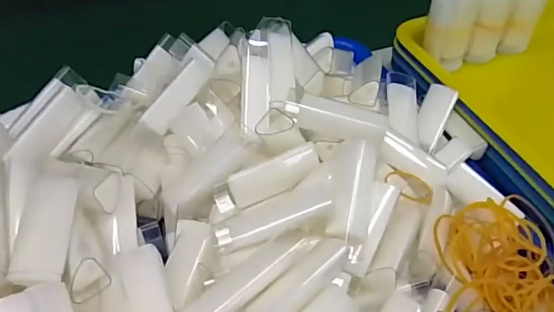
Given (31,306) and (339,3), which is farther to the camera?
(339,3)

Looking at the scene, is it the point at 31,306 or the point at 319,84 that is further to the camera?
the point at 319,84

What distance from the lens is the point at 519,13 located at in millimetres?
413

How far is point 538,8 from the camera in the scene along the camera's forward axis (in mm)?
413

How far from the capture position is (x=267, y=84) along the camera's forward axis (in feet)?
1.012

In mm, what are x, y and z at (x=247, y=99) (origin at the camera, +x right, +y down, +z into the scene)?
(-18, -35, 302)

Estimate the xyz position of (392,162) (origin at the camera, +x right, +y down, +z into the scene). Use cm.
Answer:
(7.5, 0.4, 31.3)

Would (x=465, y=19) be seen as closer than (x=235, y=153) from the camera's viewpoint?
No

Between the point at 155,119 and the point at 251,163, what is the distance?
0.068 meters

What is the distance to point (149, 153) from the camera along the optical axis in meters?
0.309

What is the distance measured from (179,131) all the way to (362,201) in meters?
0.122

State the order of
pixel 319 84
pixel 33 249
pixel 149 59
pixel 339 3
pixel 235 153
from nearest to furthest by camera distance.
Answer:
pixel 33 249 < pixel 235 153 < pixel 319 84 < pixel 149 59 < pixel 339 3

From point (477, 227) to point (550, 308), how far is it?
61 mm

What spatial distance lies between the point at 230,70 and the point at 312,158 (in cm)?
7.9

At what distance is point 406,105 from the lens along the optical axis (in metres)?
0.350

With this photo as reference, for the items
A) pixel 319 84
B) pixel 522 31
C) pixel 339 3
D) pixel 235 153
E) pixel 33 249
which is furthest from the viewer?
pixel 339 3

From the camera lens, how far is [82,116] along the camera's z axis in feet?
1.014

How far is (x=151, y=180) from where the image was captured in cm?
29.5

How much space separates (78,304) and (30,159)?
85 mm

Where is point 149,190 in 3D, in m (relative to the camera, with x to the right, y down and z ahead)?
(-0.076, 0.021, 0.290)

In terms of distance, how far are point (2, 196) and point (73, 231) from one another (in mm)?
40

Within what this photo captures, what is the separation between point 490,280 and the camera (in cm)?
27.0

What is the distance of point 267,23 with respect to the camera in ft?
1.092
